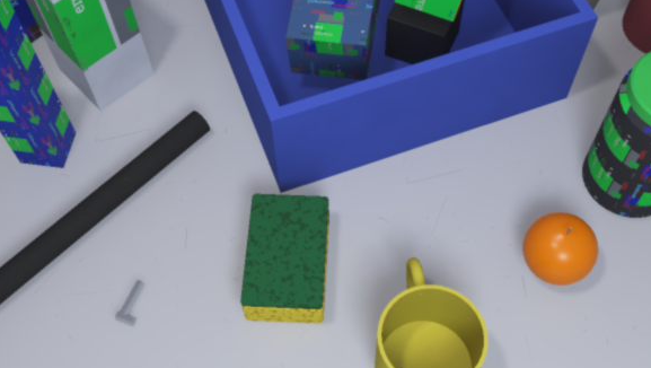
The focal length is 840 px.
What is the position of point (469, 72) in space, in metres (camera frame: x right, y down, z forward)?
(0.125, -0.096, 0.722)

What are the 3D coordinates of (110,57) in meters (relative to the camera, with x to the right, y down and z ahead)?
(-0.203, -0.119, 0.786)

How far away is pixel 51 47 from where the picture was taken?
817mm

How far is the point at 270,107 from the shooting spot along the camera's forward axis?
2.237 ft

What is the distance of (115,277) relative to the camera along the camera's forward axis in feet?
2.431

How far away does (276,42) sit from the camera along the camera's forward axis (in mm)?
864

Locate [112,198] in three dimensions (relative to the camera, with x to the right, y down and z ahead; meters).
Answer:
(-0.192, 0.013, 0.756)

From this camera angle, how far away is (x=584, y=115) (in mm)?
815

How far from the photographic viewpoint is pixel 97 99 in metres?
0.813

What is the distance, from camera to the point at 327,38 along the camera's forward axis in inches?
29.37

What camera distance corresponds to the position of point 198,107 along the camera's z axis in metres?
0.829

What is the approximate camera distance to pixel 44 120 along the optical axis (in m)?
0.742
